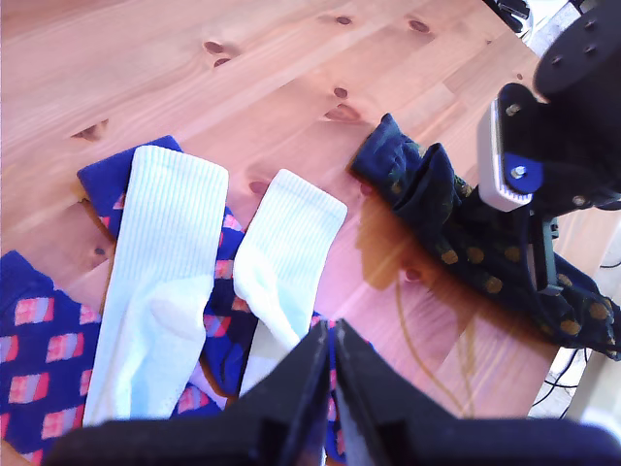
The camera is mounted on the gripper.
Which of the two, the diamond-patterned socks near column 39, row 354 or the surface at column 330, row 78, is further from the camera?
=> surface at column 330, row 78
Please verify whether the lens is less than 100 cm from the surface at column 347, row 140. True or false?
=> True.
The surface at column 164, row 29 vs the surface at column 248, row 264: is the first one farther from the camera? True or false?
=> True.
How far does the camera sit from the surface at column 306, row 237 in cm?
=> 35.7
